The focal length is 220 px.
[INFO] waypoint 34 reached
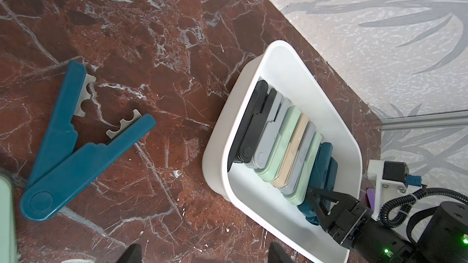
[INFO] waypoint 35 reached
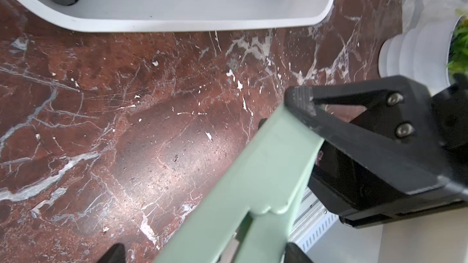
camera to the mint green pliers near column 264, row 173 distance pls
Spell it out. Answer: one hundred one millimetres
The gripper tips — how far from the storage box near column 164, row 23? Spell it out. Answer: one hundred sixty-two millimetres
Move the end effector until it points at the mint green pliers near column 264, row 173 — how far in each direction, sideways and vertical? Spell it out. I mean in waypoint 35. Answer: right by twenty-eight millimetres; up by twenty-six millimetres
